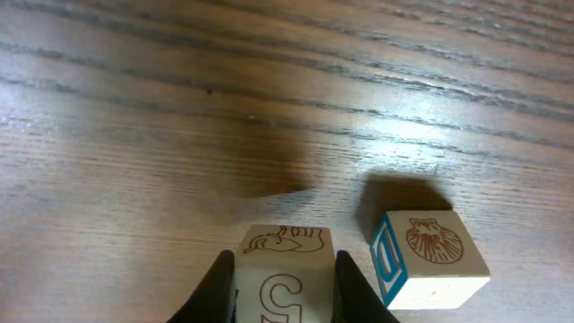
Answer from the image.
Q1. Please tell me the depth of the blue-printed cube at [430, 260] as seen from the camera.
A1. 4.1 in

Q2. What is the distance between the pale cube at [286, 247] and the surface at [377, 161], measured point to point?
A2. 1.8 in

Q3. At what distance from the camera does the pale cube at [286, 247] appear?
A3. 3.6 in

Q4. The surface at [377, 161]: more than 1.9 in from the lens or not?
A4. yes

Q5. What depth would a depth sensor at the camera report for the surface at [430, 156]?
A5. 4.1 in

